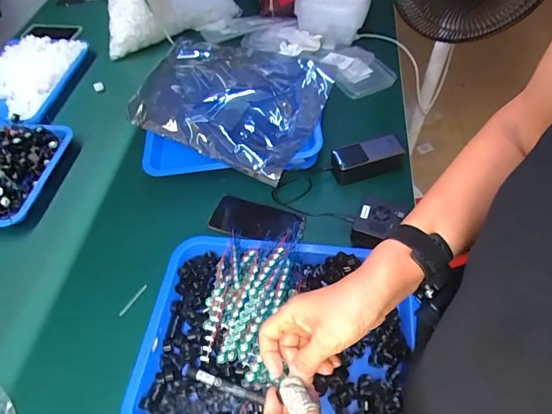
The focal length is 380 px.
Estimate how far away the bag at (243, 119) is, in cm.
71.3
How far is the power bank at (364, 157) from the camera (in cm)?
70.7
